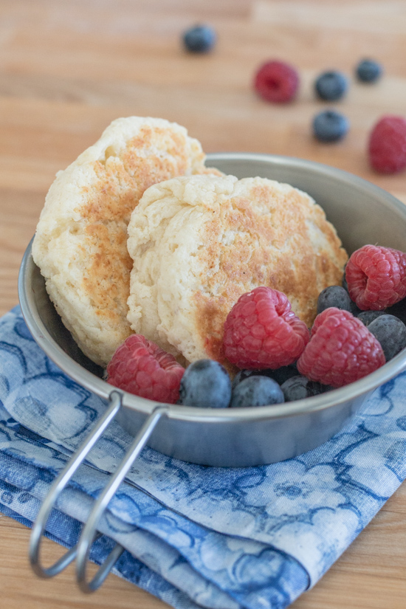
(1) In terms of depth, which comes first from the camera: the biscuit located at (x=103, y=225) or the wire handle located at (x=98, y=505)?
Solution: The wire handle is the nearer one.
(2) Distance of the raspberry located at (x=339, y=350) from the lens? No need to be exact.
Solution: Looks like 10 inches.
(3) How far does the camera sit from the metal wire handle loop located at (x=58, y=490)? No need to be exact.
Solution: Depth: 9 inches.
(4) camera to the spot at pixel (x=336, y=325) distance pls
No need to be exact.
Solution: About 10 inches.
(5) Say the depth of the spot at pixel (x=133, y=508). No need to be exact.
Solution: It's roughly 10 inches from the lens.
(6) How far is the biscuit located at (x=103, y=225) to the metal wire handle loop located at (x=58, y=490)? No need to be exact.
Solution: Just about 4 inches.
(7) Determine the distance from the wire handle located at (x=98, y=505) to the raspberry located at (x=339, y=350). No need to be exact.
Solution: It comes to 3 inches.
